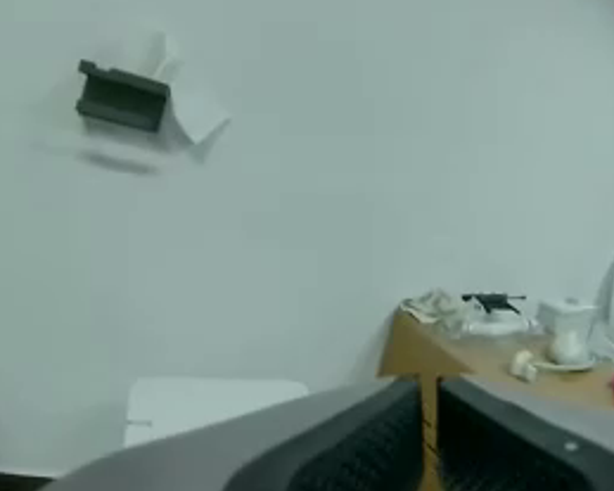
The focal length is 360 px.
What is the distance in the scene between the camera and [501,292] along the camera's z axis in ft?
4.21

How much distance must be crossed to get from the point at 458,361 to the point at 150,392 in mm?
713

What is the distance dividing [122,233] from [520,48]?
134.3 centimetres

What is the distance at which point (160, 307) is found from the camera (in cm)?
87.2

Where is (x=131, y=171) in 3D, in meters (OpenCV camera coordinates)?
(-0.381, -0.147, 0.776)

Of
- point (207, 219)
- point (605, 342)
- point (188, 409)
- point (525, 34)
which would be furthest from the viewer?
point (605, 342)

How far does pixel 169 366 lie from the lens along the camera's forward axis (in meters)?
0.92

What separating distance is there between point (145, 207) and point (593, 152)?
1823mm

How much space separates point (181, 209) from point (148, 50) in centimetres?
33.8

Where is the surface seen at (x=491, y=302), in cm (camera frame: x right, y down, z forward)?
(64.1, 22.0, 115.4)

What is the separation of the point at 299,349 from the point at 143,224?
0.52 m

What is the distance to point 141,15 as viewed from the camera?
0.68 metres

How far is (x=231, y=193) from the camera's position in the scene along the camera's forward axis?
857 mm

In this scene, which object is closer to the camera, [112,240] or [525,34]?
[112,240]

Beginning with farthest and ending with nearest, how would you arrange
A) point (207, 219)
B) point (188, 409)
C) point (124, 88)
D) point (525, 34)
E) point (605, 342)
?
1. point (605, 342)
2. point (525, 34)
3. point (207, 219)
4. point (188, 409)
5. point (124, 88)

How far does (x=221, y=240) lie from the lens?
34.60 inches

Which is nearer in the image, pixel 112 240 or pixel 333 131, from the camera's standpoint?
pixel 112 240

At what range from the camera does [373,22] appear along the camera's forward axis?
32.69 inches

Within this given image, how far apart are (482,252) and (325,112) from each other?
757 millimetres

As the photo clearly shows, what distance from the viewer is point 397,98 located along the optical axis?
2.996 ft

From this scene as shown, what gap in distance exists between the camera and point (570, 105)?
3.819 ft

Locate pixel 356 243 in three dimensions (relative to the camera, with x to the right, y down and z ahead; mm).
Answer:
(135, -6, 999)

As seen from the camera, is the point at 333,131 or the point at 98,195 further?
the point at 333,131
